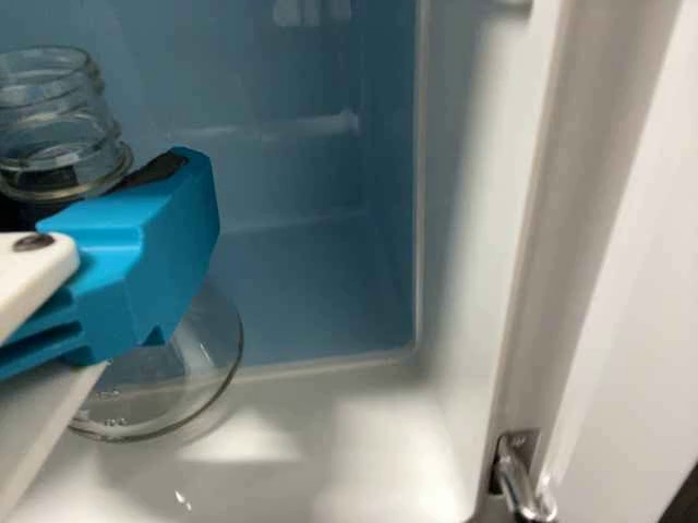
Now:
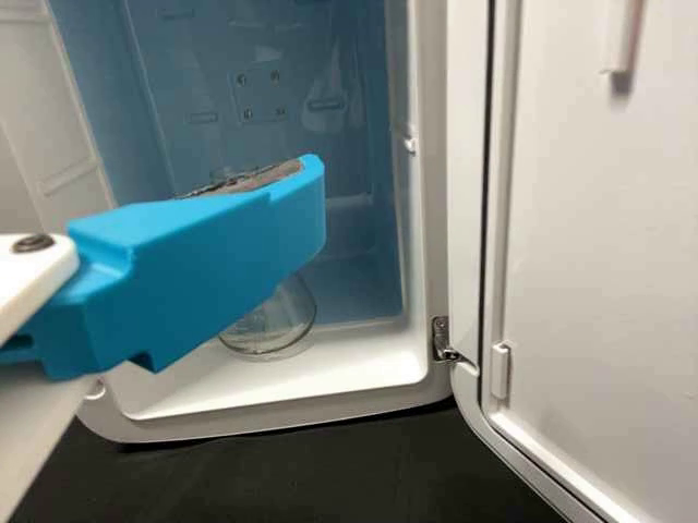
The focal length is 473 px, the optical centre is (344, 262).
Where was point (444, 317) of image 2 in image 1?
[526, 432]
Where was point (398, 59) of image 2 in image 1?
out of view
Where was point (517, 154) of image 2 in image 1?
out of view
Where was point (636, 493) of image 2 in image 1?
out of view
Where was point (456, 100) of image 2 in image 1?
out of view
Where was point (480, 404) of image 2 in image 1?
out of view
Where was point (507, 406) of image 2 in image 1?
out of view
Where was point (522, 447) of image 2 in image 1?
out of view
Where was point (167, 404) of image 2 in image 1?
out of view
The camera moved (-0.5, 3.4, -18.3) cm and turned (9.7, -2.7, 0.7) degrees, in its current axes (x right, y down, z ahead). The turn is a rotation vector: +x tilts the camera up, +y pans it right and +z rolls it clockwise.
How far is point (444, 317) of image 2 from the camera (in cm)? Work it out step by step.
In image 1: (526, 432)
Lens distortion: small
Without the rotation = (526, 432) rotated by (-9.7, 2.7, -0.7) degrees = (571, 531)
Parallax in y = 531 - 317 = 214 px
Pixels from centre = 531 - 262 = 269 px
Depth = (focal length * move down - pixels from centre * move ahead) / parallax = (473 * 3.4 - 269 * (-18.3)) / 214 = (1608.2 - (-4922.7)) / 214 = 6530.9 / 214 = 30.5 cm
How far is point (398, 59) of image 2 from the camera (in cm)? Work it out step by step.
In image 1: out of view, so can't triangulate
Estimated depth: about 28.4 cm
